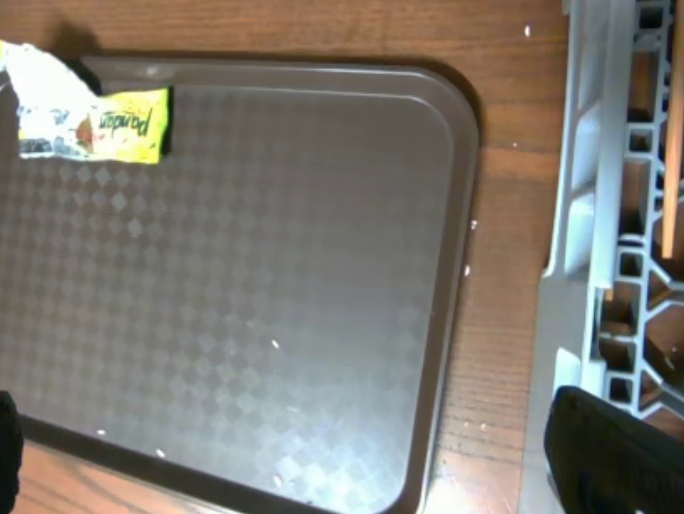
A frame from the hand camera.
The point at (582,12) is at a depth of 28.6 centimeters.
Along the camera's viewing axis, the point at (617,489) is 8.5 centimeters out.
Measured from the camera, the point at (592,178) is 25.3 centimeters away.
Looking through the camera, the point at (326,270) is about 36.0 centimeters away.
In the real scene, the point at (592,178) and the point at (582,12) are separated by 9.5 centimeters, point to point.
